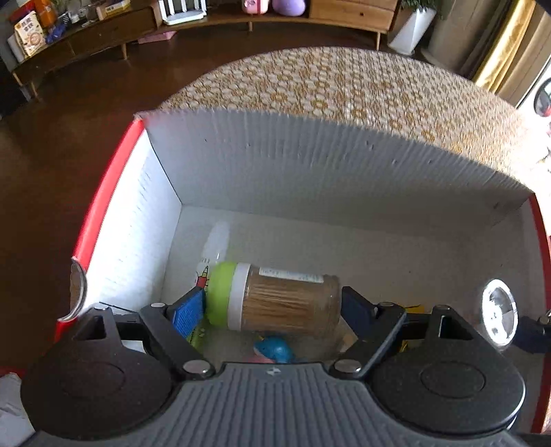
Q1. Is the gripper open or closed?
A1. The gripper is closed around an object.

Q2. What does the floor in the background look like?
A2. Dark brown

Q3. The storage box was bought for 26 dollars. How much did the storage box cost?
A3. The storage box cost 26 dollars.

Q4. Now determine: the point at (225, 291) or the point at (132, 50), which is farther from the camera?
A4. the point at (132, 50)

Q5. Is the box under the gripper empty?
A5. No, there are several things in the box.

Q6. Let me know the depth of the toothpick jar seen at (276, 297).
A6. roughly 123 millimeters

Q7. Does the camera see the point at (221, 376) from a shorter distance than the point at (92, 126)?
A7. yep

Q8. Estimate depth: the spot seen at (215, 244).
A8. roughly 205 millimeters

